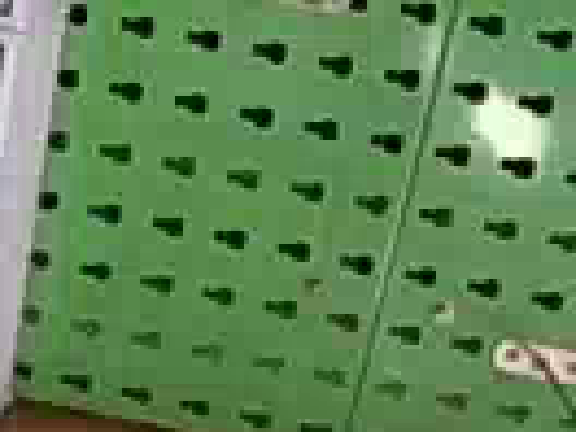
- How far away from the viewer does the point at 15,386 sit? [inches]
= 31.4
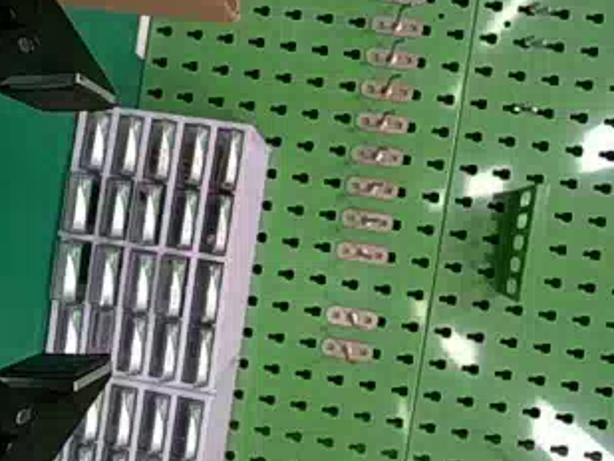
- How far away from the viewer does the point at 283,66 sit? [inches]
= 26.8
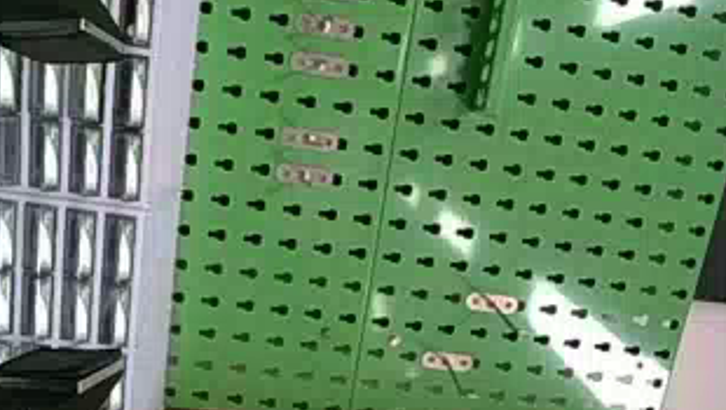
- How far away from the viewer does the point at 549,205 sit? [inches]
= 25.9
